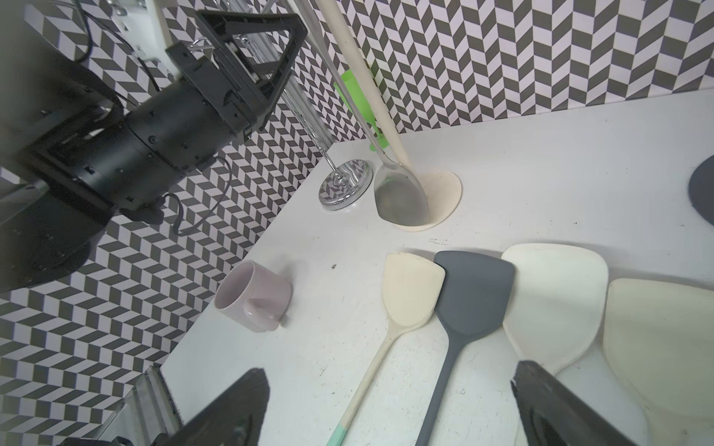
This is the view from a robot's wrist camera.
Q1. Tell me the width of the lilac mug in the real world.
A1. About 12.8 centimetres.

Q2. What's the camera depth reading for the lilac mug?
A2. Roughly 40.6 centimetres from the viewpoint.

